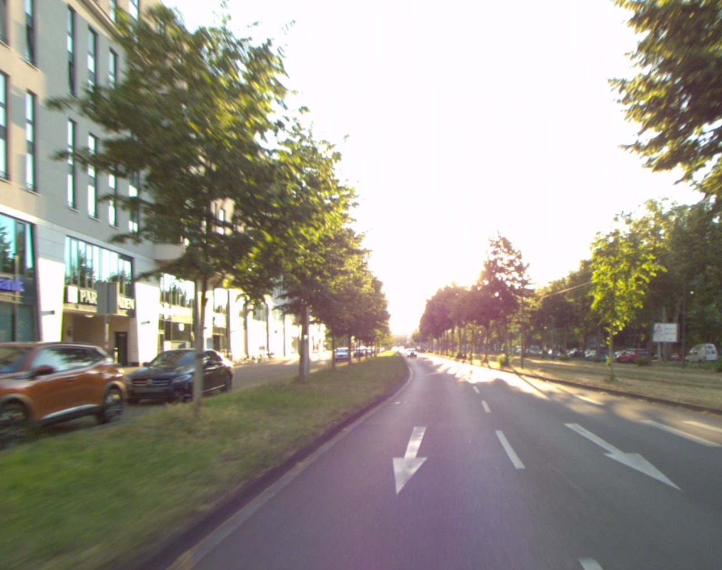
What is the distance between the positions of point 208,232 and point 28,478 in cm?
449

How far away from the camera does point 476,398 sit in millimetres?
16592

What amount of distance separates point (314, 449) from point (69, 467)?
325 centimetres

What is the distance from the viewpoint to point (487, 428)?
10271mm

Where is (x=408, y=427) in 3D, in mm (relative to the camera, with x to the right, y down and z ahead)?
(1082, 3074, 10814)

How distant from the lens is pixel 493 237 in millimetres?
38883

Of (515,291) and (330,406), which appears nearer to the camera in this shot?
(330,406)

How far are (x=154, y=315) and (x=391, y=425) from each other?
29.6 m

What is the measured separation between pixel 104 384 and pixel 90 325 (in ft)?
94.9

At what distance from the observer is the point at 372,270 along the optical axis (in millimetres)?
39400

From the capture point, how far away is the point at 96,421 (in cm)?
946

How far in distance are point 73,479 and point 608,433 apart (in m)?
8.53

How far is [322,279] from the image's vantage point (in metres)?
20.7

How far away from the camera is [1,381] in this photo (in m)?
7.76

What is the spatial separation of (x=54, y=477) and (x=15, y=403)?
6.81ft

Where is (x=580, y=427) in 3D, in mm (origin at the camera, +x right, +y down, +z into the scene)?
(4585, 2921, 9946)

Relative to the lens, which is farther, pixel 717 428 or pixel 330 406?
pixel 330 406

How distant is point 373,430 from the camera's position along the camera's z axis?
10.6 metres

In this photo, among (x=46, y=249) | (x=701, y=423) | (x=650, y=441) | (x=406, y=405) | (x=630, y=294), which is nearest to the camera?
(x=650, y=441)

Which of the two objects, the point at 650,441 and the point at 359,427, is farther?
the point at 359,427

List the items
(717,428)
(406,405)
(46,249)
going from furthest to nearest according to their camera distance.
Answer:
(46,249)
(406,405)
(717,428)

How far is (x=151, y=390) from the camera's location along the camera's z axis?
11290 millimetres

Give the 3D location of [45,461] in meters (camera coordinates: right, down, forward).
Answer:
(-3.87, 2.23, 6.71)
